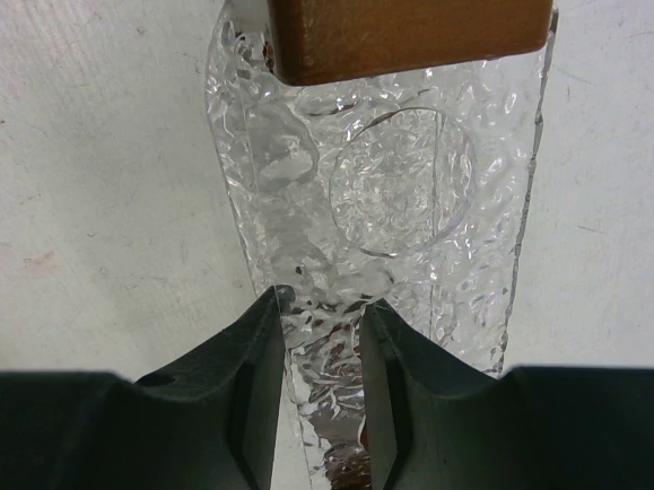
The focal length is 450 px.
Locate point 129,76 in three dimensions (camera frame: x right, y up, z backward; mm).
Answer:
(-67, 57, -149)

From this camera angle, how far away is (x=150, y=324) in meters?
0.20

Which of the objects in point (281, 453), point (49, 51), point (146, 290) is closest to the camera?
point (281, 453)

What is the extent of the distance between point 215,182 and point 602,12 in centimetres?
17.3

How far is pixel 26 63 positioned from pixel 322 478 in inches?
7.12

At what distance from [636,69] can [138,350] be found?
260mm

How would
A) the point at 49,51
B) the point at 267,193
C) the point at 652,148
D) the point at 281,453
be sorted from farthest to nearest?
the point at 652,148 → the point at 49,51 → the point at 267,193 → the point at 281,453

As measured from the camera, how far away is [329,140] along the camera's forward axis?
110 millimetres

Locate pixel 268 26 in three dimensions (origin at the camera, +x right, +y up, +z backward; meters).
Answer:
(-0.011, 0.040, -0.082)

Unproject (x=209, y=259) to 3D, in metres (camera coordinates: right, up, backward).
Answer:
(-0.050, -0.006, -0.190)

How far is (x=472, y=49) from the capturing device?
0.286ft

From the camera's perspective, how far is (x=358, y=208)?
12.1 centimetres

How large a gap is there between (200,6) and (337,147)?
7.7 centimetres

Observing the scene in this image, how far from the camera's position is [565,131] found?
0.670 feet

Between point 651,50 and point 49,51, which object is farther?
point 651,50

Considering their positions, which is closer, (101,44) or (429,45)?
(429,45)

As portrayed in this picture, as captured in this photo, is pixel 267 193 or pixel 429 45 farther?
pixel 267 193

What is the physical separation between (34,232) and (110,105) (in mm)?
58

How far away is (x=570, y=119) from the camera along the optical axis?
201 mm

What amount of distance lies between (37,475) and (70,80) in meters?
0.15

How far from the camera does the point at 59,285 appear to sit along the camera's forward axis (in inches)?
7.06

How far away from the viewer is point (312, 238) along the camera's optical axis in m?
0.12

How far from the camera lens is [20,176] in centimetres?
15.6
